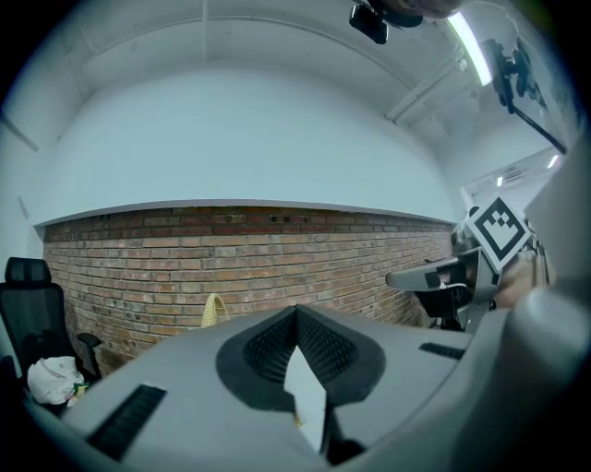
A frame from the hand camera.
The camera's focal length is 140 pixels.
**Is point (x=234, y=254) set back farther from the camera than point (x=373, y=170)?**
No

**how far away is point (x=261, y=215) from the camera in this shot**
75.9 centimetres

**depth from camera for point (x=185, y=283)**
57.9 centimetres

